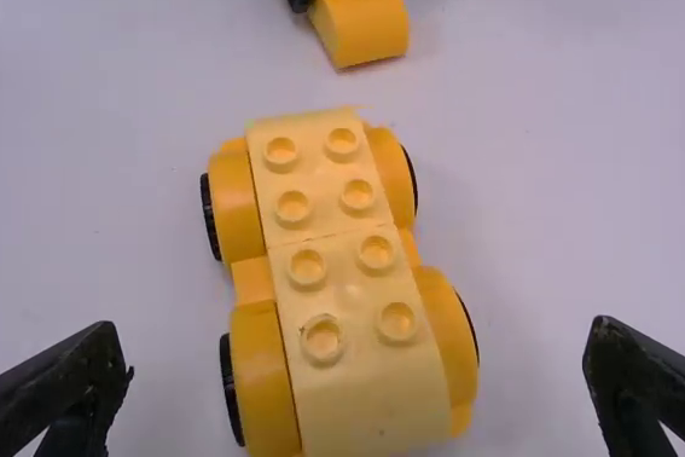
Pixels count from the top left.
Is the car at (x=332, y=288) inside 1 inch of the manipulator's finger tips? Yes.
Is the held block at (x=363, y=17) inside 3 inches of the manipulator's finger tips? No.
